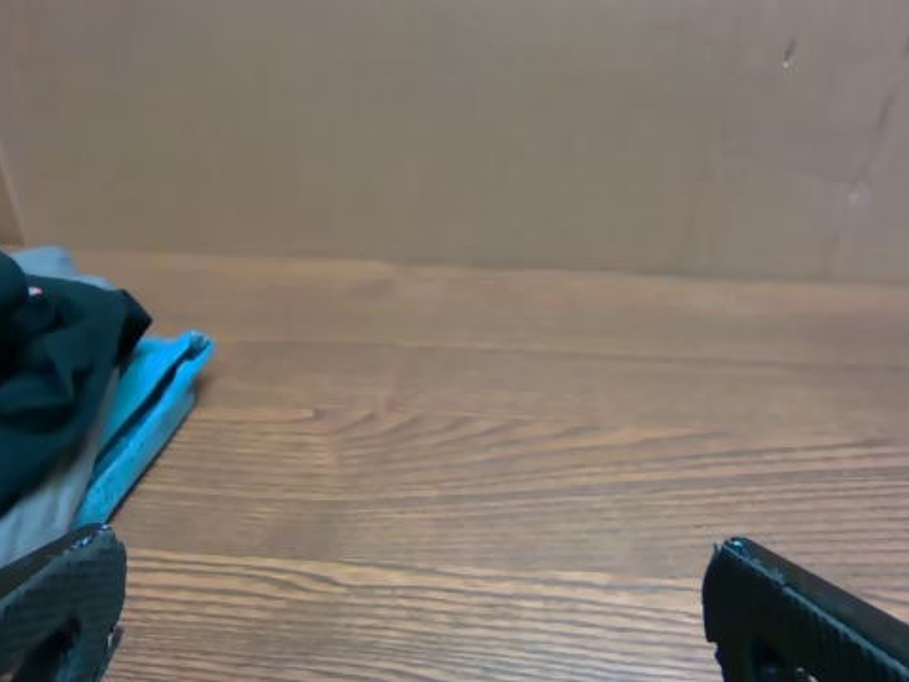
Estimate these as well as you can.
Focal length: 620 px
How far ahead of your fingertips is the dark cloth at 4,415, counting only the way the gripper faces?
approximately 141 millimetres
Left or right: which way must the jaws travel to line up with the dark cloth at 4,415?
left
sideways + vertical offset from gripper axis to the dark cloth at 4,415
left by 170 millimetres; down by 65 millimetres
